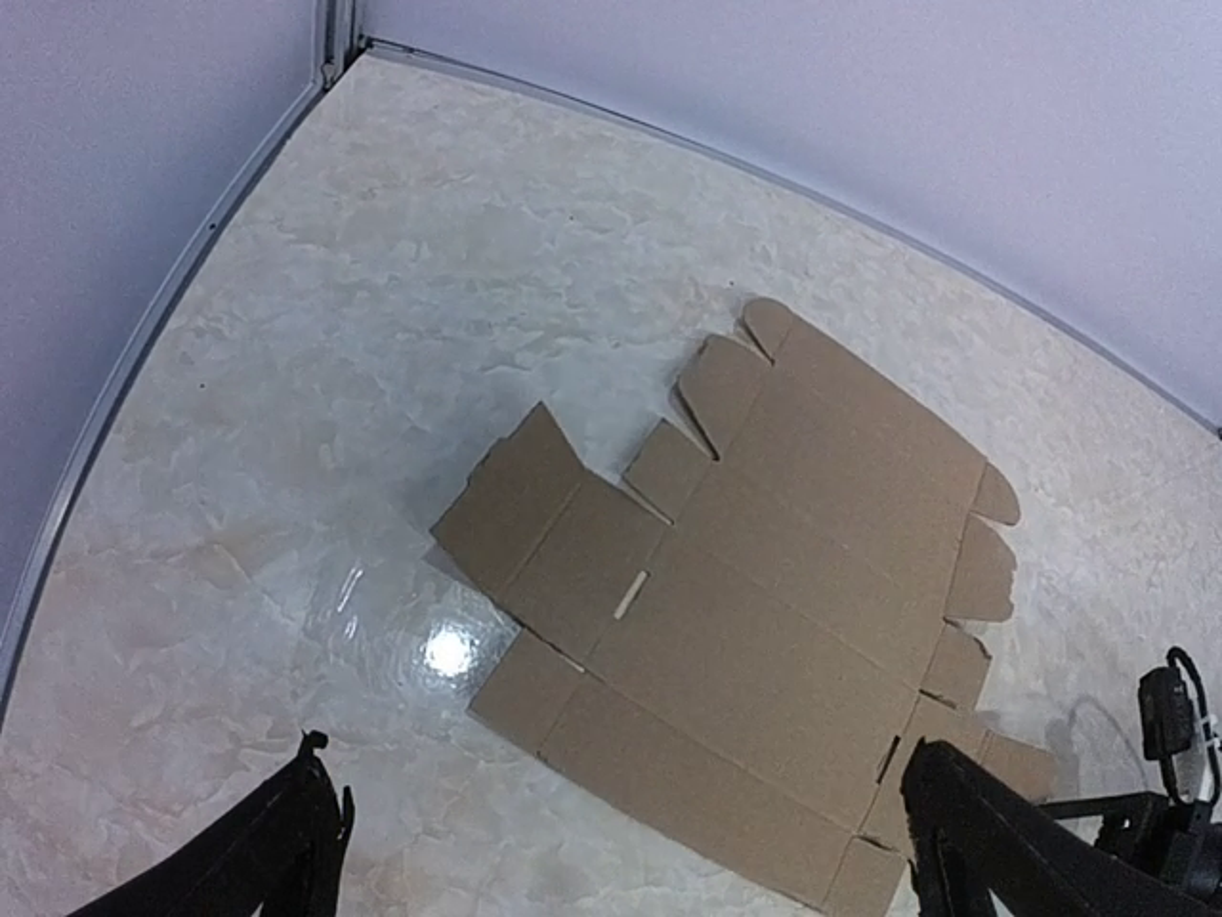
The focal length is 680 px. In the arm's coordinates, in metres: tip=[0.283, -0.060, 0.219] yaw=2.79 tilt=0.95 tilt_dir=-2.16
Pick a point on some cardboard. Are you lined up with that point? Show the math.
Cardboard: at (739, 650)
Spot straight below the gripper: (472, 775)
Error right in the image: about 0.136 m
Error up in the image: about 0.064 m
Image right, in the arm's axes = (cos(yaw), sin(yaw)) = (cos(2.79), sin(2.79)) = (-0.939, 0.344)
Image up, in the arm's axes = (-sin(yaw), cos(yaw)) = (-0.344, -0.939)
Move = error right * image right + error up * image up = 0.136 * (-0.939, 0.344) + 0.064 * (-0.344, -0.939) = (-0.150, -0.013) m
Target = tip + move = (0.283, -0.060) + (-0.150, -0.013) = (0.133, -0.073) m
Distance to move = sqrt((-0.150)^2 + (-0.013)^2) = 0.151 m
Lined up (within 0.02 m)? 0.151 >= 0.02, so no
